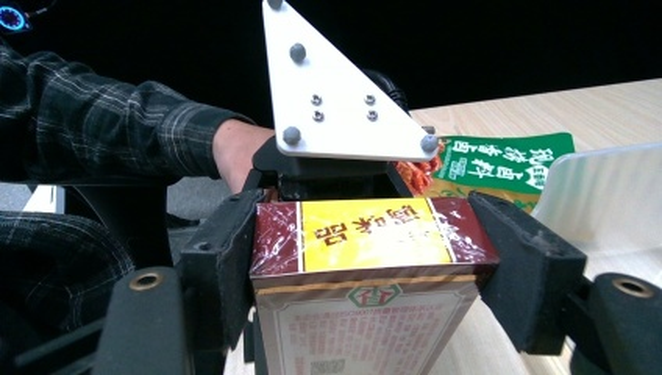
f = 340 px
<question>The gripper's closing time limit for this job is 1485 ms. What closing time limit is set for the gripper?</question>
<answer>1485 ms</answer>
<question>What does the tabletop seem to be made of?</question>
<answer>Light wood or wood laminate</answer>
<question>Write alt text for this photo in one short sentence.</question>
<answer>A black gripper holds a printed box above a pale wooden table, with a person's plaid-sleeved arm behind it.</answer>
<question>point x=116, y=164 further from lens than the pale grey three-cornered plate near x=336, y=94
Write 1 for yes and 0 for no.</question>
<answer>1</answer>
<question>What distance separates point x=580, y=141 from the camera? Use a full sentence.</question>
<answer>In this image, the depth of point x=580, y=141 is roughly 15 inches.</answer>
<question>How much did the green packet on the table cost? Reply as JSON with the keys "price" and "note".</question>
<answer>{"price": null, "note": "The photo can't show what the packet cost."}</answer>
